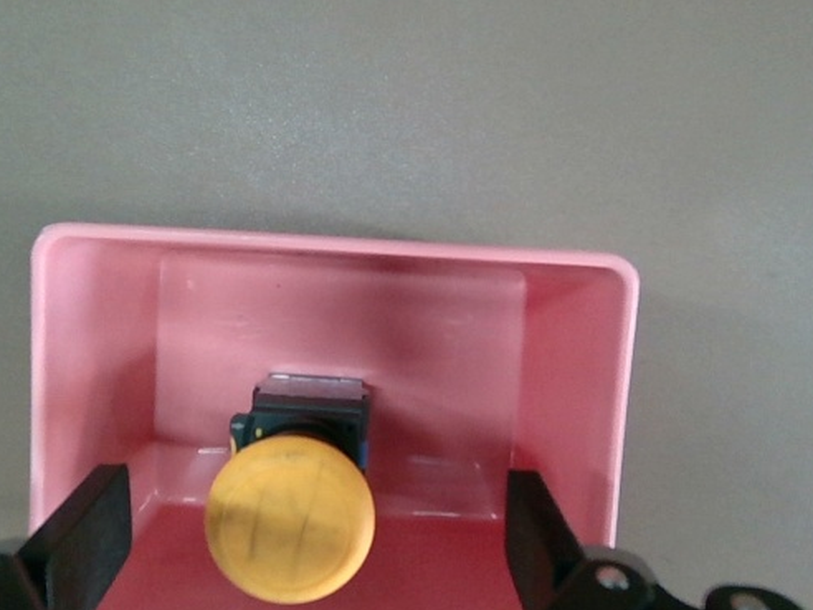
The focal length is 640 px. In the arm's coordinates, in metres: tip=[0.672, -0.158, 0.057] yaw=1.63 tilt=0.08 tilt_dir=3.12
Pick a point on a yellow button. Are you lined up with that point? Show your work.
Yellow button: at (290, 521)
Going straight down, the gripper lands at: (323, 485)
Offset right in the picture ≈ -0.007 m
Offset up in the picture ≈ 0.000 m
Picture right, in the arm's axes = (cos(yaw), sin(yaw)) = (cos(1.63), sin(1.63)) = (-0.059, 0.998)
Picture up, in the arm's axes = (-sin(yaw), cos(yaw)) = (-0.998, -0.059)
Move = offset right * picture right + offset up * picture up = -0.007 * (-0.059, 0.998) + 0.000 * (-0.998, -0.059) = (0.000, -0.007) m
Target = tip + move = (0.672, -0.158) + (0.000, -0.007) = (0.672, -0.165) m
Length of the move = sqrt(0.000^2 + (-0.007)^2) = 0.007 m
Lined up (within 0.02 m)? 0.007 < 0.02, so yes
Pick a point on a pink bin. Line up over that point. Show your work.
Pink bin: at (81, 349)
Going straight down, the gripper lands at: (323, 485)
Offset right in the picture ≈ -0.064 m
Offset up in the picture ≈ 0.035 m
Picture right, in the arm's axes = (cos(yaw), sin(yaw)) = (cos(1.63), sin(1.63)) = (-0.059, 0.998)
Picture up, in the arm's axes = (-sin(yaw), cos(yaw)) = (-0.998, -0.059)
Move = offset right * picture right + offset up * picture up = -0.064 * (-0.059, 0.998) + 0.035 * (-0.998, -0.059) = (-0.031, -0.066) m
Target = tip + move = (0.672, -0.158) + (-0.031, -0.066) = (0.641, -0.224) m
Length of the move = sqrt((-0.031)^2 + (-0.066)^2) = 0.073 m
Lined up to begin with (within 0.02 m)? 0.073 >= 0.02, so no
